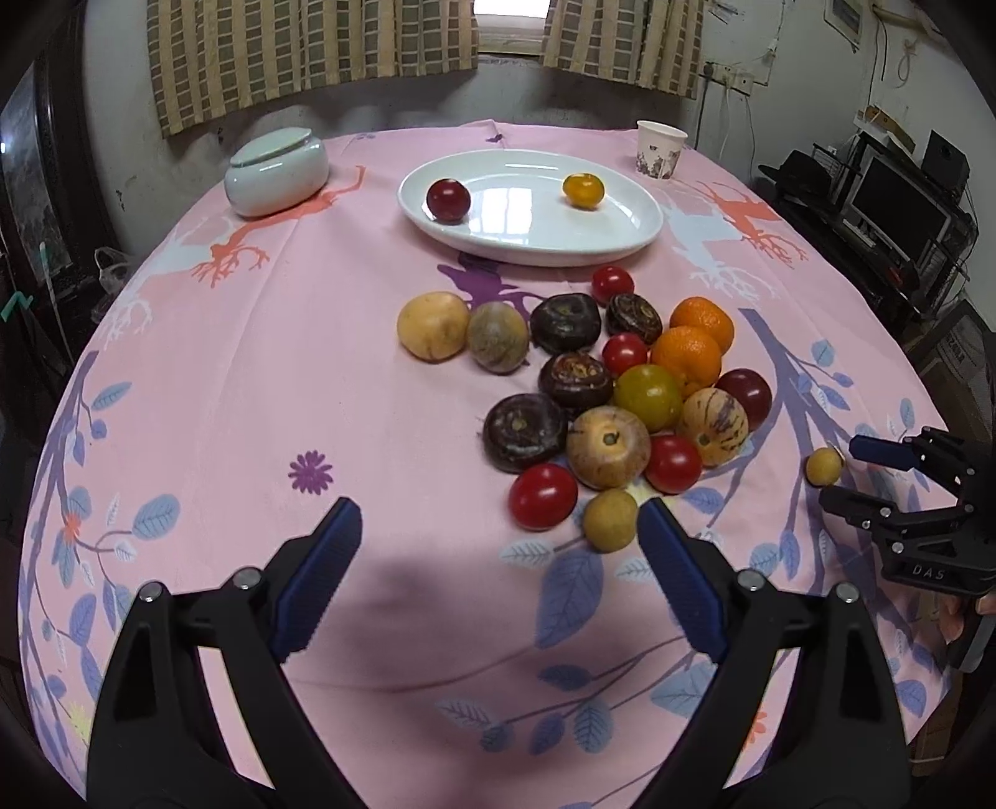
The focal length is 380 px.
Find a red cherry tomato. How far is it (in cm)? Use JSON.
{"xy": [544, 493], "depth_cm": 16.1}
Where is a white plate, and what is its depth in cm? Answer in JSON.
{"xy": [520, 220], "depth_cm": 33.7}
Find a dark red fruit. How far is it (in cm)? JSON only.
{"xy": [447, 200], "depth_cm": 30.2}
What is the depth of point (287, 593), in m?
0.066
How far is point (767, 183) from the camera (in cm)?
101.9
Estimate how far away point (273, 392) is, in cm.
21.0
